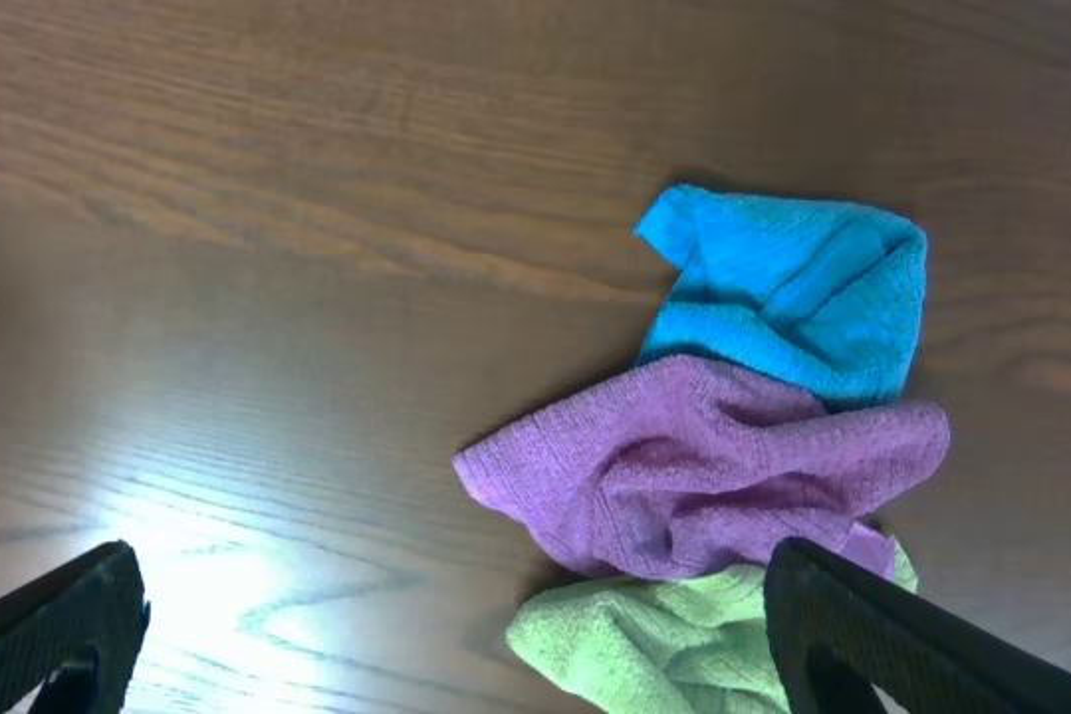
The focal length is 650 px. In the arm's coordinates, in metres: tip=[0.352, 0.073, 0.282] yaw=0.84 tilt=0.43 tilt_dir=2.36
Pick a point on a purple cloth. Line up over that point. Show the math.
Purple cloth: at (691, 463)
Spot straight below the gripper: (435, 413)
Error right in the image ≈ 0.138 m
Error up in the image ≈ -0.022 m
Image right, in the arm's axes = (cos(yaw), sin(yaw)) = (cos(0.84), sin(0.84)) = (0.667, 0.745)
Image up, in the arm's axes = (-sin(yaw), cos(yaw)) = (-0.745, 0.667)
Move = error right × image right + error up × image up = 0.138 × (0.667, 0.745) + (-0.022) × (-0.745, 0.667) = (0.108, 0.088) m
Target = tip + move = (0.352, 0.073) + (0.108, 0.088) = (0.460, 0.161) m
Distance to move = √(0.108² + 0.088²) = 0.139 m
Lined up already (within 0.02 m)? 0.139 ≥ 0.02, so no
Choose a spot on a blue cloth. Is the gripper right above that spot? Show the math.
Blue cloth: at (796, 296)
Spot straight below the gripper: (435, 413)
Error right in the image ≈ 0.207 m
Error up in the image ≈ 0.070 m
Image right, in the arm's axes = (cos(yaw), sin(yaw)) = (cos(0.84), sin(0.84)) = (0.667, 0.745)
Image up, in the arm's axes = (-sin(yaw), cos(yaw)) = (-0.745, 0.667)
Move = error right × image right + error up × image up = 0.207 × (0.667, 0.745) + 0.070 × (-0.745, 0.667) = (0.086, 0.201) m
Target = tip + move = (0.352, 0.073) + (0.086, 0.201) = (0.438, 0.274) m
Distance to move = √(0.086² + 0.201²) = 0.219 m
Lined up (within 0.02 m)? 0.219 ≥ 0.02, so no
